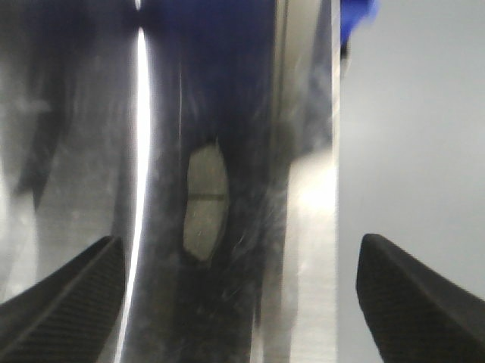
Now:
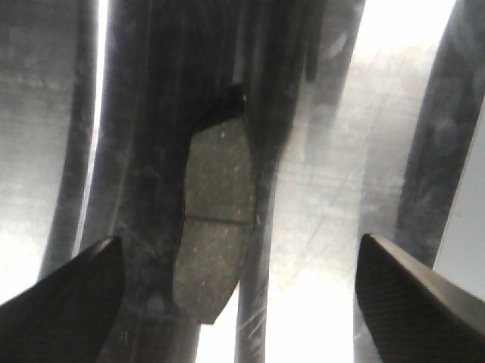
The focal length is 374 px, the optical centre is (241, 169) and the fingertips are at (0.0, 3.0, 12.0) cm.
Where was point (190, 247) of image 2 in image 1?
[191, 214]
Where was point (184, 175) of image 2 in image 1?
[187, 176]
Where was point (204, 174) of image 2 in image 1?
[197, 174]
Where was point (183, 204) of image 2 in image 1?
[187, 191]
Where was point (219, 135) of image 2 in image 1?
[204, 154]
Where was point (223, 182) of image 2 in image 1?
[207, 177]
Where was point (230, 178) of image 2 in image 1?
[211, 174]
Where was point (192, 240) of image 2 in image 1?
[192, 210]
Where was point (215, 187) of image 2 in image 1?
[203, 180]
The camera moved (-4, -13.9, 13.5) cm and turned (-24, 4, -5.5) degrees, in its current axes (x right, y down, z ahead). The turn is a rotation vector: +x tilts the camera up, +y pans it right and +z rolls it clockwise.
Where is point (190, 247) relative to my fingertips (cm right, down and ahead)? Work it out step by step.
In image 1: (191, 214)
Lens distortion: small
Corrected for the turn = (191, 214) rotated by (24, -4, 5.5) degrees = (165, 47)
Shift in y = 47 - 247 = -200 px
Pixels from centre = 47 - 169 = -122 px
Depth = (focal length · move down - pixels from centre · move ahead) / shift = (374 · (-13.9) - (-122) · 13.5) / (-200) = (-5198.6 - (-1647)) / (-200) = -3551.6 / (-200) = 17.8 cm
Right of the camera = (x - centre x) · depth / focal length = (190 - 241) · 17.8 / 374 = -2.4 cm
Down from the camera = (y - centre y) · depth / focal length = (247 - 169) · 17.8 / 374 = 3.7 cm
Offset = (right, down, depth) - fingertips = (-2.4, 3.7, 17.8) - (0.0, 3.0, 12.0) = (-2.4, 0.7, 5.8) cm
If I closed now, would that point be between the fingertips? no
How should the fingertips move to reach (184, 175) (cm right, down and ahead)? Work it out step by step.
In image 1: (187, 176)
Lens distortion: small
Corrected for the turn = (187, 176) rotated by (24, -4, 5.5) degrees = (161, 3)
Shift in y = 3 - 175 = -172 px
Pixels from centre = 3 - 169 = -166 px
Depth = (focal length · move down - pixels from centre · move ahead) / shift = (374 · (-13.9) - (-166) · 13.5) / (-172) = (-5198.6 - (-2241)) / (-172) = -2957.6 / (-172) = 17.2 cm
Right of the camera = (x - centre x) · depth / focal length = (184 - 241) · 17.2 / 374 = -2.6 cm
Down from the camera = (y - centre y) · depth / focal length = (175 - 169) · 17.2 / 374 = 0.3 cm
Offset = (right, down, depth) - fingertips = (-2.6, 0.3, 17.2) - (0.0, 3.0, 12.0) = (-2.6, -2.7, 5.2) cm
If I closed now, would that point be between the fingertips? no
